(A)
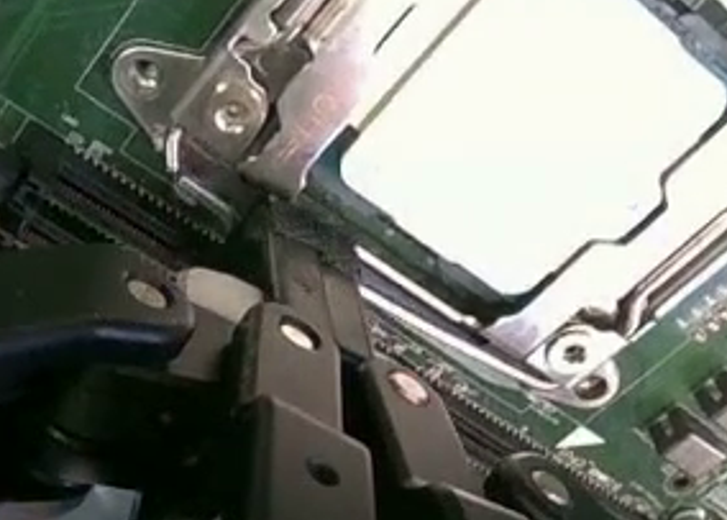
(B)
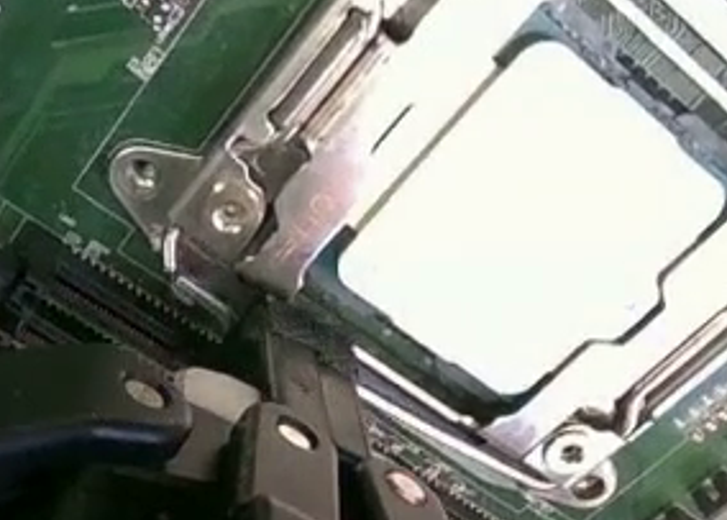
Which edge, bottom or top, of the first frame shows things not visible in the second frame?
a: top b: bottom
b
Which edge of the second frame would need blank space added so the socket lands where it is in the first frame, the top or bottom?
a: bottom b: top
a
